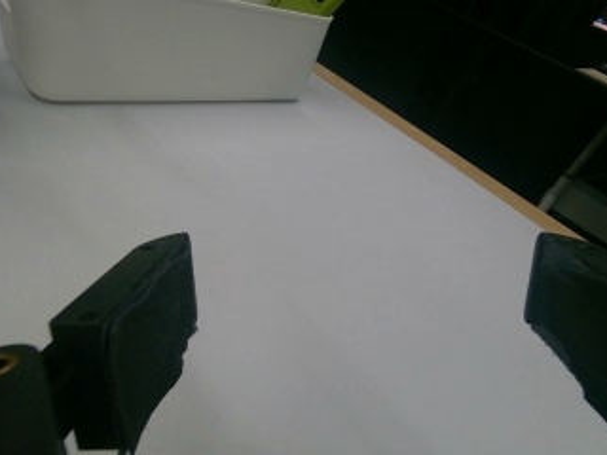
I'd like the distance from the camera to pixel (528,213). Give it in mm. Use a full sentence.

From where the picture was taken, pixel (528,213) is about 469 millimeters away.

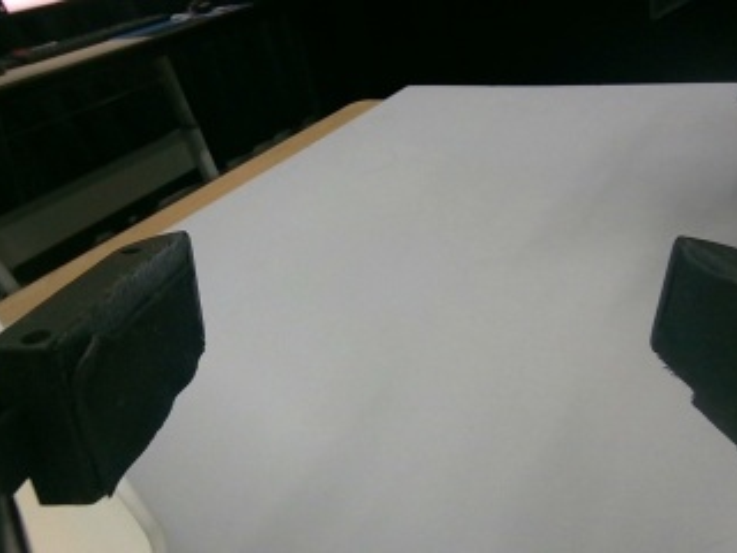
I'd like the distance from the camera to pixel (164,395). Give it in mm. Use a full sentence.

From where the picture was taken, pixel (164,395) is about 84 millimeters away.

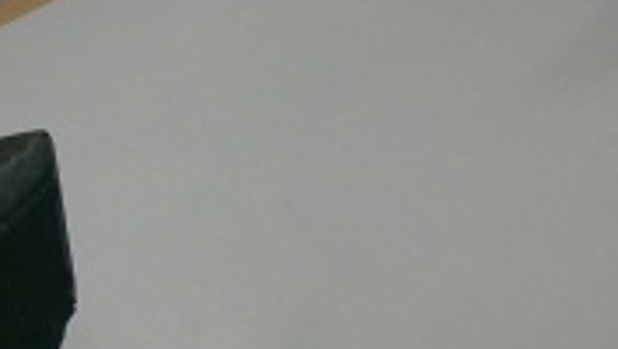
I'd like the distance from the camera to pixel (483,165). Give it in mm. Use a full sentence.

From where the picture was taken, pixel (483,165) is about 277 millimeters away.

